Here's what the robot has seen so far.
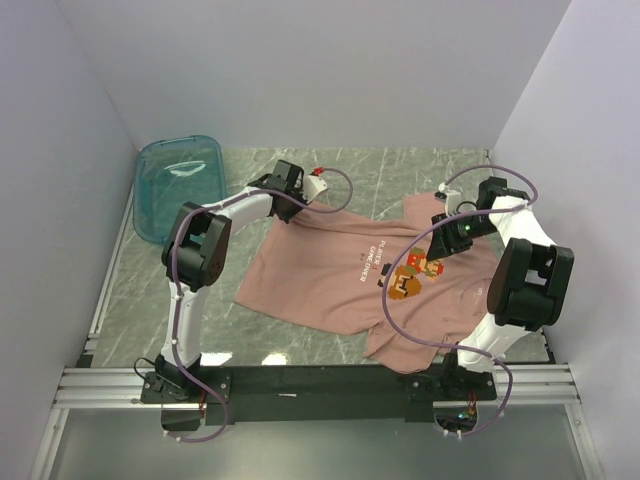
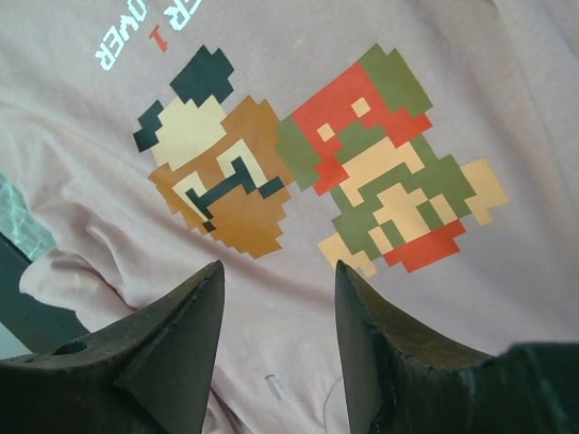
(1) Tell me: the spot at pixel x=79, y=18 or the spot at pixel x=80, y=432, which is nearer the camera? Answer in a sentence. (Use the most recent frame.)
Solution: The spot at pixel x=80, y=432 is the nearer one.
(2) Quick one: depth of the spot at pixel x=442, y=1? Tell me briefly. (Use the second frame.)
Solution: 165 millimetres, roughly.
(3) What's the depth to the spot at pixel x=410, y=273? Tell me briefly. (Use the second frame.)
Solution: Roughly 213 millimetres.
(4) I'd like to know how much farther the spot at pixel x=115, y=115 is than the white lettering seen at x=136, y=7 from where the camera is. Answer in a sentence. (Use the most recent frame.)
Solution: I'd say 36 millimetres.
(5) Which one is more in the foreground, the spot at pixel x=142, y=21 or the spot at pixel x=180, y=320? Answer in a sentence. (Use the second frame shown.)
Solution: The spot at pixel x=180, y=320 is closer to the camera.
